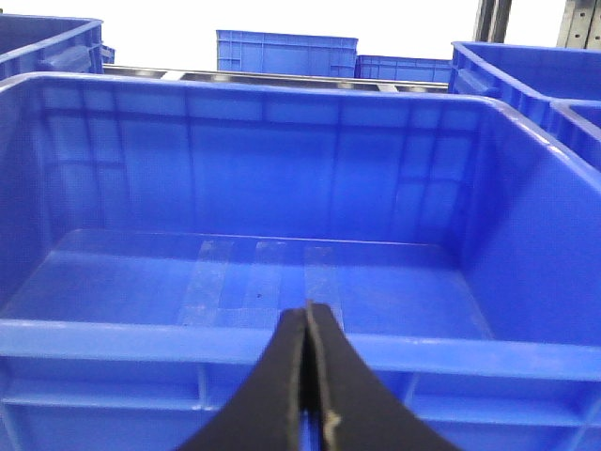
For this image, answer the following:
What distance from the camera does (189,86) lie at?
0.408 metres

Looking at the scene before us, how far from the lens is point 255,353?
146 mm

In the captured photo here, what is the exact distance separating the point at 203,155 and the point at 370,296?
203 millimetres

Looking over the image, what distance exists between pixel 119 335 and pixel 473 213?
0.361m

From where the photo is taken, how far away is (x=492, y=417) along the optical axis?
0.161 metres

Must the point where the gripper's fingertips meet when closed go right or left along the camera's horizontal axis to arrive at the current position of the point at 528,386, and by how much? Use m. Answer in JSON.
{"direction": "right", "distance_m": 0.075}

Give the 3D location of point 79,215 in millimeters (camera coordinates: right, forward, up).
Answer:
(-221, 472, -1)

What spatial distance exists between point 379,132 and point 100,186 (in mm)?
276

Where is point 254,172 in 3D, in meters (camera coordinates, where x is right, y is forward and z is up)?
(-0.041, 0.447, 0.041)

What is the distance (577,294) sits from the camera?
0.917ft

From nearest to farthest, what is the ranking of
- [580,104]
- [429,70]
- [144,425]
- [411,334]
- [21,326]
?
[21,326]
[144,425]
[411,334]
[580,104]
[429,70]

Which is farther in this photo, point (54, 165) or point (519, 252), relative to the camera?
point (54, 165)

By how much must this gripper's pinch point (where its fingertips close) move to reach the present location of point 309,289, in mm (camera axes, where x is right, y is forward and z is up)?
(8, 304, -36)

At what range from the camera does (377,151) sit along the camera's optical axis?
0.438 meters

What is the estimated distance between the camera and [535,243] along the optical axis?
32.7cm

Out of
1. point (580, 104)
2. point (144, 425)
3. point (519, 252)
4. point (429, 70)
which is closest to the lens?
point (144, 425)

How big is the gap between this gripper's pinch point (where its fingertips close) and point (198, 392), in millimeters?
63

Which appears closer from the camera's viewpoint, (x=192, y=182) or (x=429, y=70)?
(x=192, y=182)

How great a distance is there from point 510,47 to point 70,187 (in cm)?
65.1

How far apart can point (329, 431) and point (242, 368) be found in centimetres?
9.1

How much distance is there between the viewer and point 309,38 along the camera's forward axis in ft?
4.745

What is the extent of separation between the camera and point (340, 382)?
0.079 meters

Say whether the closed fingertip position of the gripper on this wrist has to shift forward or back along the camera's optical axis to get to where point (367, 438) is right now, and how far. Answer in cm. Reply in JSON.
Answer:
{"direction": "back", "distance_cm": 5.3}

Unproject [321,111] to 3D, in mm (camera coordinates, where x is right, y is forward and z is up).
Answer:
(22, 418, 93)

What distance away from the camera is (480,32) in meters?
1.986

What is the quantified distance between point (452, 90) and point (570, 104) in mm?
278

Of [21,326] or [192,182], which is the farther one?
[192,182]
